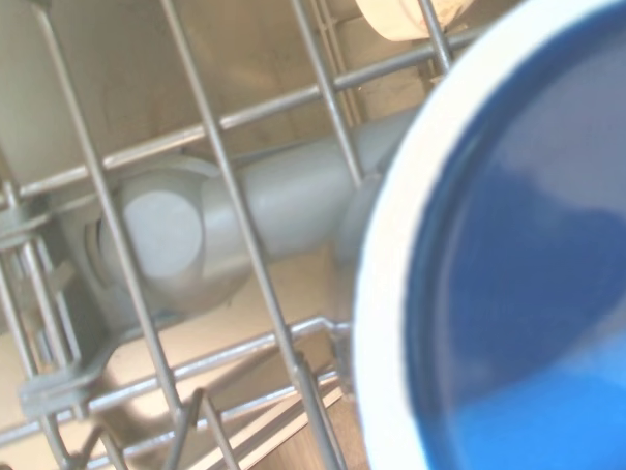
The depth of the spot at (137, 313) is eighteen centimetres.
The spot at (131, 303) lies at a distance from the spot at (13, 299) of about three centimetres.
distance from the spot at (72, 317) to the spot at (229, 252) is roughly five centimetres
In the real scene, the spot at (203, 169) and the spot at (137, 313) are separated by five centimetres, point to point.
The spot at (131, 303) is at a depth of eighteen centimetres.
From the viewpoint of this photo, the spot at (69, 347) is seventeen centimetres away.
